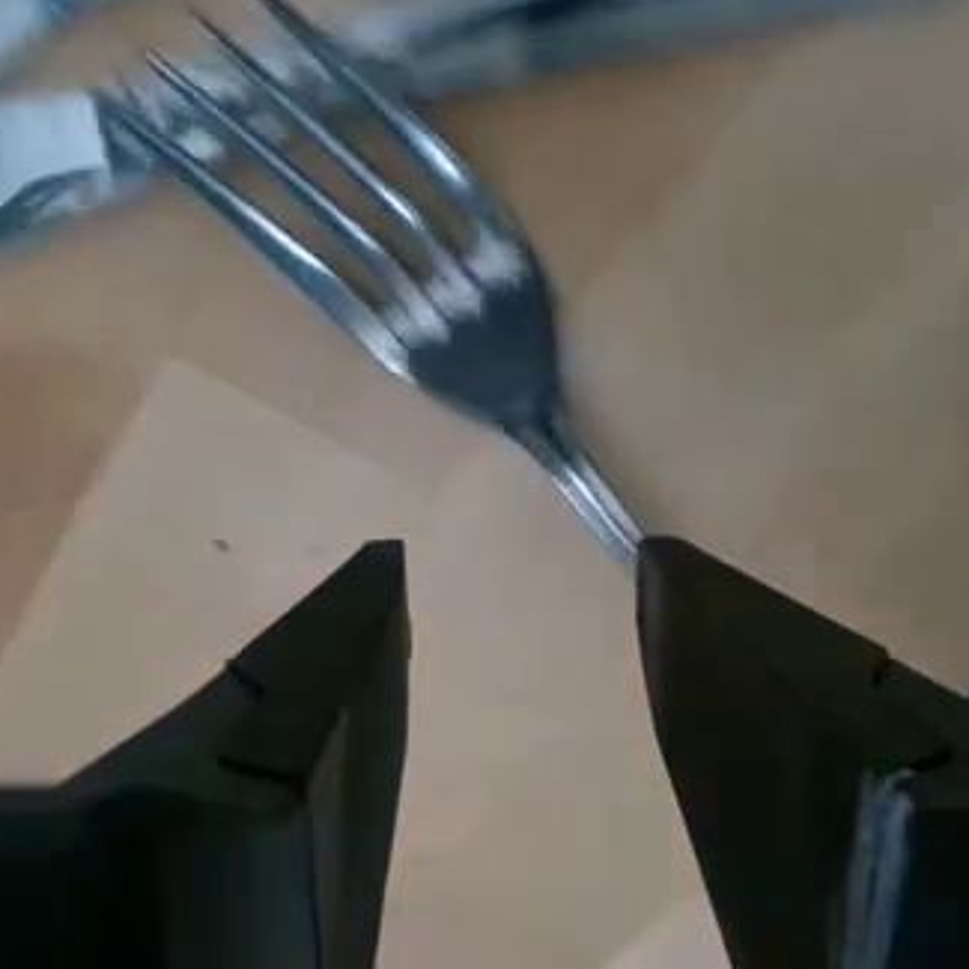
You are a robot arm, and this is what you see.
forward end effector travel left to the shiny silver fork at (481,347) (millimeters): 42
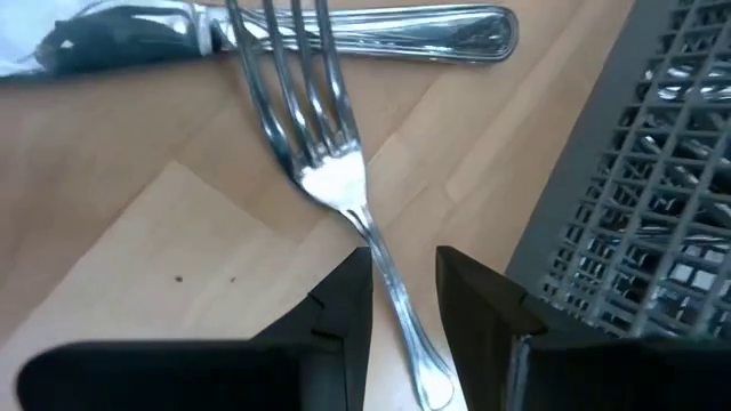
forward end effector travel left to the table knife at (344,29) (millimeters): 27
